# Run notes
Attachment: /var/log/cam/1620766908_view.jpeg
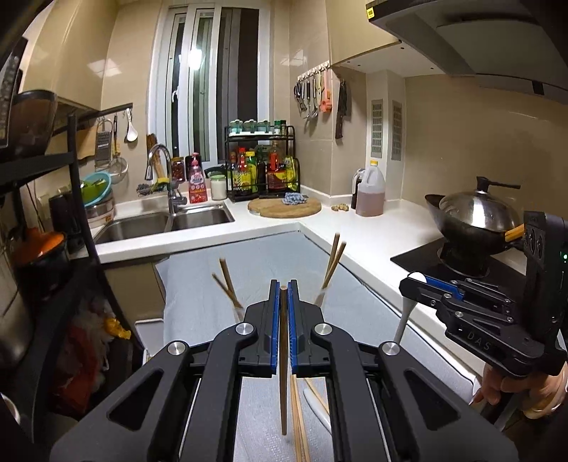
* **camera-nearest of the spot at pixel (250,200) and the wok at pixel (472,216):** the wok at pixel (472,216)
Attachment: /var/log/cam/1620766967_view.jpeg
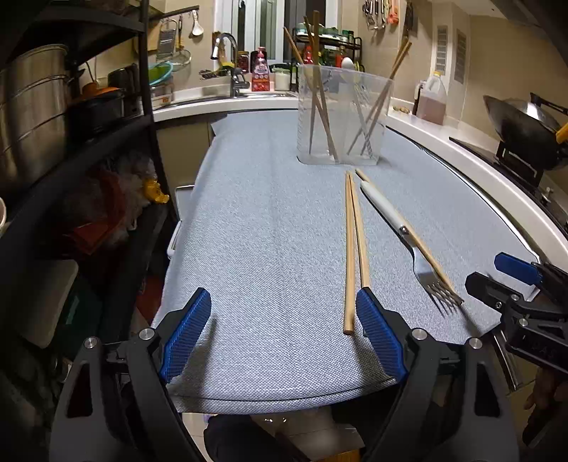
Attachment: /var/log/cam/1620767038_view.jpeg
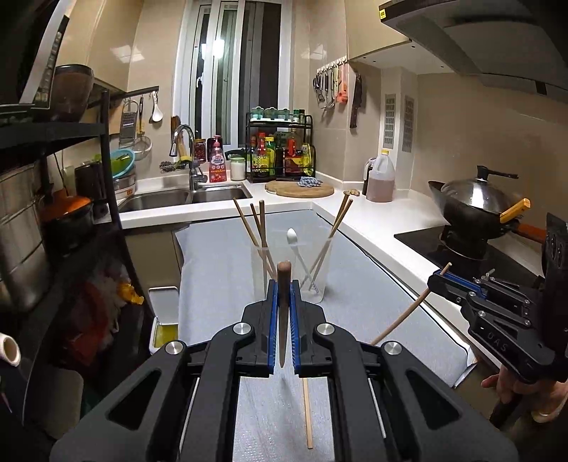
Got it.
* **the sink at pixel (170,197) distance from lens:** 1.091 m
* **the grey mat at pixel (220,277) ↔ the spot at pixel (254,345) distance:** 0.467 m
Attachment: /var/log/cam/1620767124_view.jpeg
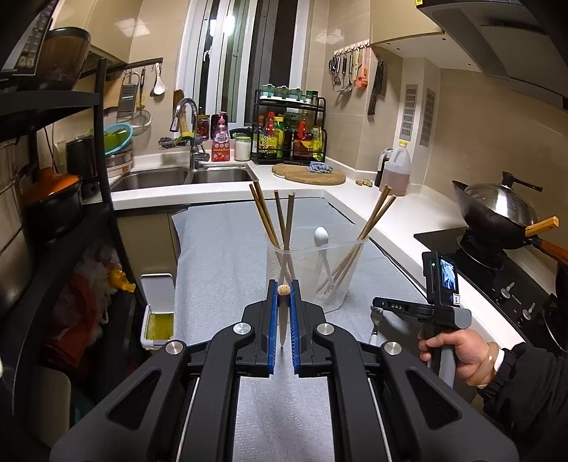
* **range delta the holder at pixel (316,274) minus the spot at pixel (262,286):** -0.106 m
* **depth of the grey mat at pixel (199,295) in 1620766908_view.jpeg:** 0.518 m
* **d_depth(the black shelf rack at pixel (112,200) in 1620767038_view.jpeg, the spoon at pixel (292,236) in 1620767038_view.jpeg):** 0.255 m
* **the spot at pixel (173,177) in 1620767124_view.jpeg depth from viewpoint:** 0.986 m
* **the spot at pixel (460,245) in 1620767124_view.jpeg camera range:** 0.503 m
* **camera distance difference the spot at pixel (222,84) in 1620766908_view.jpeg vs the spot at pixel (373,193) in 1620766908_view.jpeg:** 0.228 m
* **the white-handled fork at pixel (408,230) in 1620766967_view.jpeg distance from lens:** 0.196 m
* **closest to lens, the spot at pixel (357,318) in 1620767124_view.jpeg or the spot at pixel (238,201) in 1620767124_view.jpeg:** the spot at pixel (357,318) in 1620767124_view.jpeg
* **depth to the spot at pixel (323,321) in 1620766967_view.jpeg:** 0.130 m
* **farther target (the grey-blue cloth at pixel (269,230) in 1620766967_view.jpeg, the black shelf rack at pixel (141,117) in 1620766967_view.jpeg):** the black shelf rack
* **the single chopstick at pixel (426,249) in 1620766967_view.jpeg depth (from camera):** 0.177 m
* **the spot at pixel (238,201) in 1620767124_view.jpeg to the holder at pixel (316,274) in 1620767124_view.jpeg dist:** 0.526 m
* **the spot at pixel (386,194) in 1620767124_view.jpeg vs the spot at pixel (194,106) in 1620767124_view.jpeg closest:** the spot at pixel (386,194) in 1620767124_view.jpeg
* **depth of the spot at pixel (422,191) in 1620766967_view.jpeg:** 0.280 m
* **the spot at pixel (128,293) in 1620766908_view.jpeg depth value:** 0.677 m
